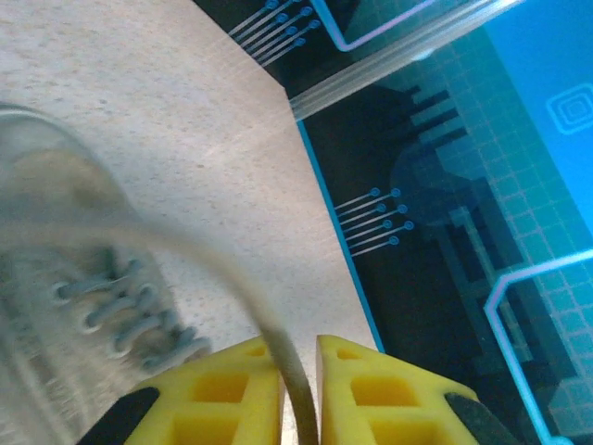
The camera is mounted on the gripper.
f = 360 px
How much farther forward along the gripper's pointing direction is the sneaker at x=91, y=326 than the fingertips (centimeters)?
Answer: Around 4.0cm
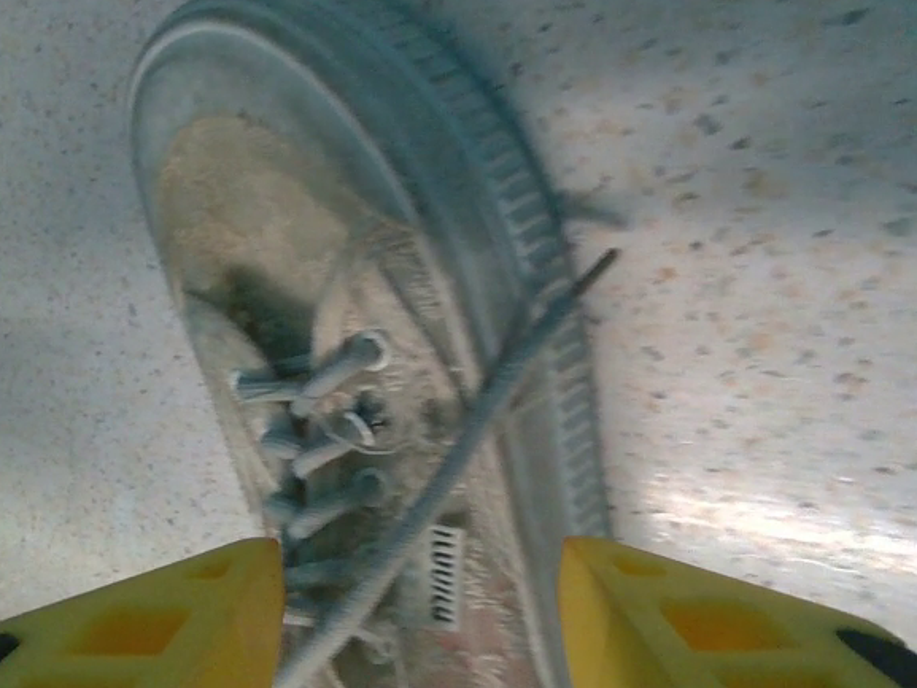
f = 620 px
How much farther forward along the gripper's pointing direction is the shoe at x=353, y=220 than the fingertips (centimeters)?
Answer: Around 5.5cm
